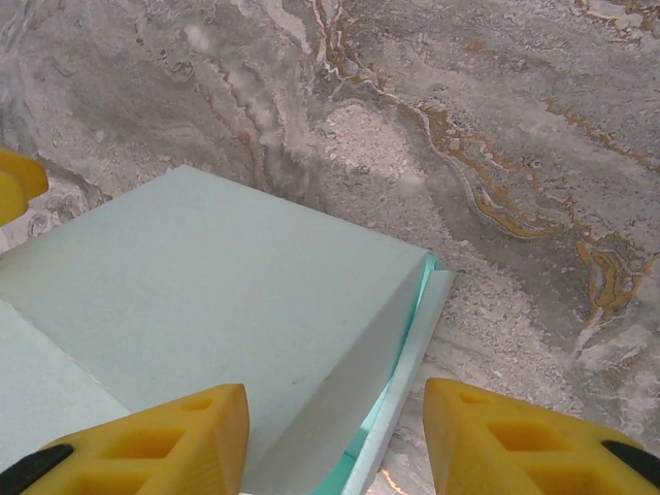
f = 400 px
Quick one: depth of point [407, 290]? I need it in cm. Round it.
15

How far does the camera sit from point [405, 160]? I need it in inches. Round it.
8

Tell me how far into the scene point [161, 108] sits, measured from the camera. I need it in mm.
293

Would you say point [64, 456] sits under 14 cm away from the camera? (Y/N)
Y

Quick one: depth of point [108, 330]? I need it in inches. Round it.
5

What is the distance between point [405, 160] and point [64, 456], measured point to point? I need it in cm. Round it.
18

